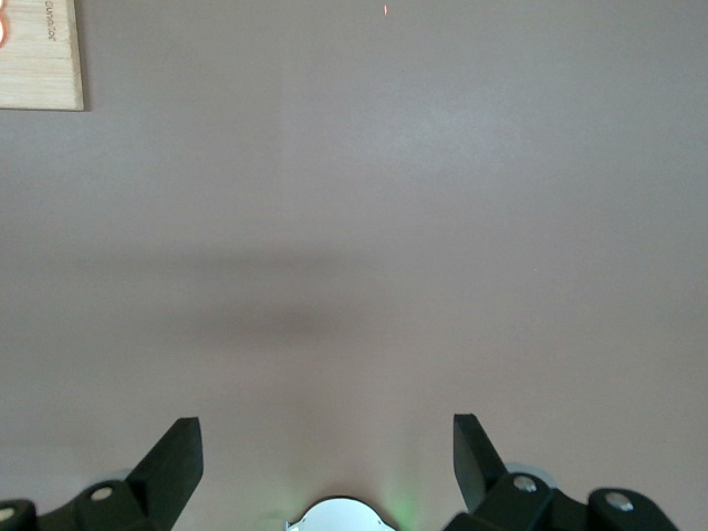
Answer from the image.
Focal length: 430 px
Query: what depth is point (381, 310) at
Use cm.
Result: 64.2 cm
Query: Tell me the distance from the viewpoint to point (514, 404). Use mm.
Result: 667 mm
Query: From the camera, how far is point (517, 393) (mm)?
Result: 663 mm
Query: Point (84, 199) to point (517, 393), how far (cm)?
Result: 71.1 cm
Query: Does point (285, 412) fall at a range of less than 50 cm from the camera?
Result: No
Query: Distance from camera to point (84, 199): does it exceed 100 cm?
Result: No
